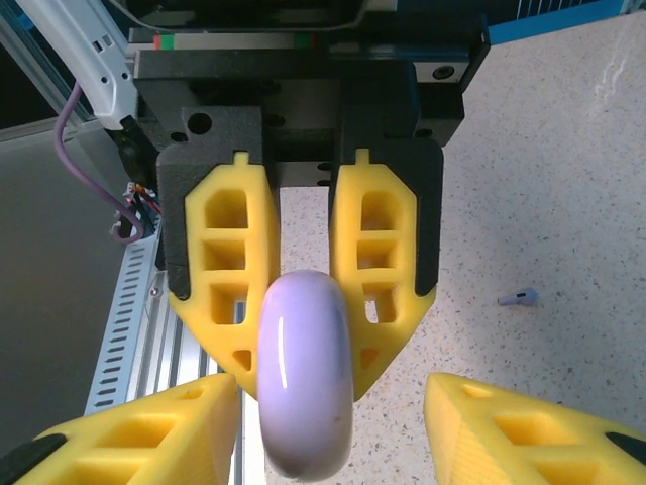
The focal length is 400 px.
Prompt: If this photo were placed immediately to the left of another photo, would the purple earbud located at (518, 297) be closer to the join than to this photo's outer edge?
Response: yes

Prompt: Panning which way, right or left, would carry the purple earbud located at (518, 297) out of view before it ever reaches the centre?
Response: left

